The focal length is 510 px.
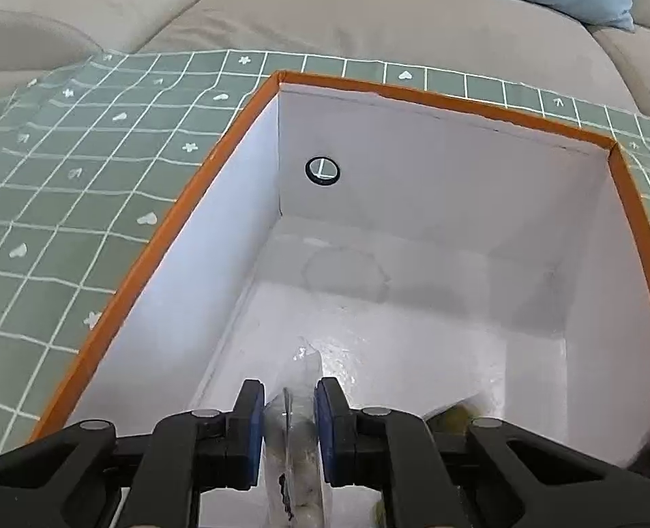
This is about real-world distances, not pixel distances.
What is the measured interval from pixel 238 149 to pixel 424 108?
4.50 inches

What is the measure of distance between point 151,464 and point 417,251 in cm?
29.2

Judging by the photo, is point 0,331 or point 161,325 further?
point 0,331

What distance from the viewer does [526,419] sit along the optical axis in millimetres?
268

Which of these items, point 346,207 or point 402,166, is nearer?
point 402,166

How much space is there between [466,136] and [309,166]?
0.11 meters

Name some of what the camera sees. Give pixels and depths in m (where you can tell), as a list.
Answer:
- clear plastic snack packet [293, 462]
- orange-rimmed white box [184, 217]: 0.208 m
- beige sofa [293, 5]: 0.705 m

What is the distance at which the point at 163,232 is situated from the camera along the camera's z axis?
0.19m

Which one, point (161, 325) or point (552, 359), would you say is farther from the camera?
point (552, 359)

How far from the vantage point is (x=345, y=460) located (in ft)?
0.32

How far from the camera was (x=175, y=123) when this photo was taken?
46.9 centimetres

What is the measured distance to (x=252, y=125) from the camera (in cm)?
27.0

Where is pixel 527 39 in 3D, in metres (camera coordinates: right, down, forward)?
(0.307, -0.335, 0.670)

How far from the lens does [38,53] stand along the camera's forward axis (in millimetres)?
596

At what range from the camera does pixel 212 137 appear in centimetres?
45.1

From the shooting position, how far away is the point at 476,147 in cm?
29.7

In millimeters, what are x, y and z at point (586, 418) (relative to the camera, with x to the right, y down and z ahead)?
(143, 83, 242)

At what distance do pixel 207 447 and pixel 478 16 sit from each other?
2.619ft
